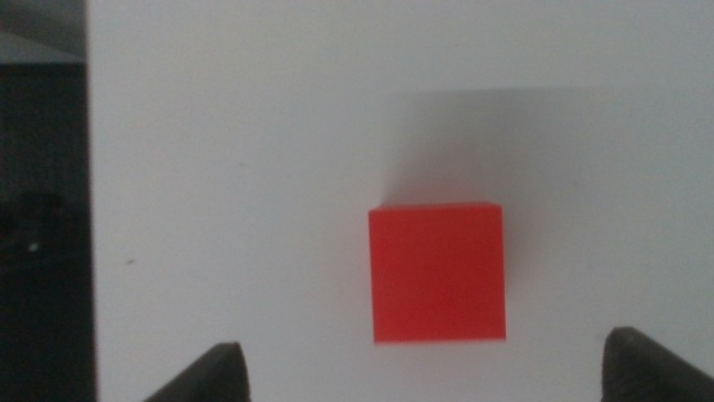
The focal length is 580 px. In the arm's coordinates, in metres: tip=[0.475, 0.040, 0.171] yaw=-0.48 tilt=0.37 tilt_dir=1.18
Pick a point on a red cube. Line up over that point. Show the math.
Red cube: at (437, 272)
Where the gripper would land: (436, 309)
Gap right in the picture: about 0.000 m
Gap up in the picture: about 0.013 m
Picture right, in the arm's axes = (cos(yaw), sin(yaw)) = (cos(-0.48), sin(-0.48)) = (0.887, -0.462)
Picture up, in the arm's axes = (-sin(yaw), cos(yaw)) = (0.462, 0.887)
Move = gap right * picture right + gap up * picture up = 0.000 * (0.887, -0.462) + 0.013 * (0.462, 0.887) = (0.006, 0.012) m
Target = tip + move = (0.475, 0.040) + (0.006, 0.012) = (0.481, 0.052) m
Distance to move = sqrt(0.006^2 + 0.012^2) = 0.013 m
Already lined up (within 0.02 m)? 0.013 < 0.02, so yes
